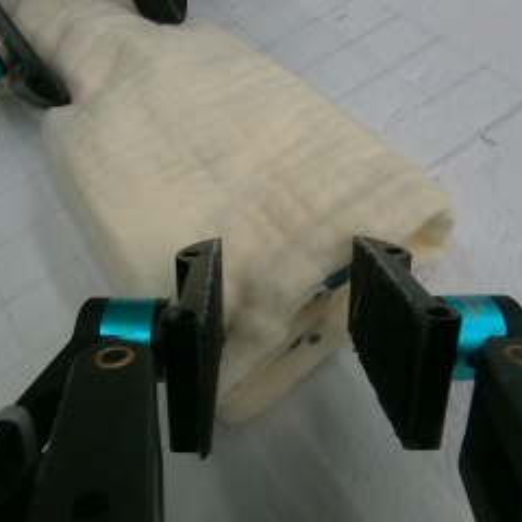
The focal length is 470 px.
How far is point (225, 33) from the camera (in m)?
0.157
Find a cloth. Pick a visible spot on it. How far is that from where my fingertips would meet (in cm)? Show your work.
Where the fingertips would meet: at (275, 288), depth ≈ 11.2 cm
Cloth: at (203, 151), depth ≈ 12.1 cm
Forward = object depth − fingertip depth = 12.1 − 11.2 = 0.9 cm
Right of the fingertips ≈ -1.8 cm
Down from the fingertips ≈ -3.5 cm
Total distance = √(forward² + right² + down²) = √(0.9² + (-1.8)² + (-3.5)²) = 4.0 cm
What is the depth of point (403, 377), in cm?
7.2
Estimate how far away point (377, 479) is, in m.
0.100
